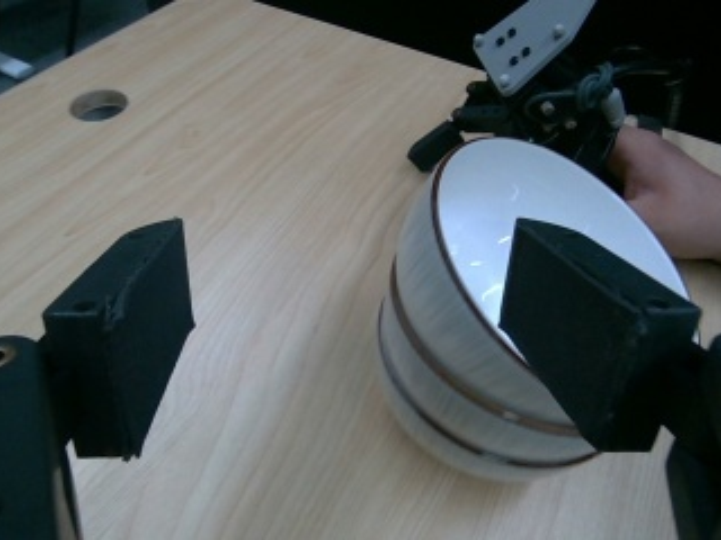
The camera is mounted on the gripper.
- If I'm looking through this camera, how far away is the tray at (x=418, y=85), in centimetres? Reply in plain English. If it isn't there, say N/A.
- N/A
- Which is farther from the spot the photo was taken from, the point at (x=600, y=295) or the point at (x=208, y=46)? Reply in plain English.
- The point at (x=208, y=46) is further away.
- Give a pixel on a bowl, and its distance along the optical axis in centimetres. If it isn't there, say N/A.
- (x=472, y=338), 16.1 cm
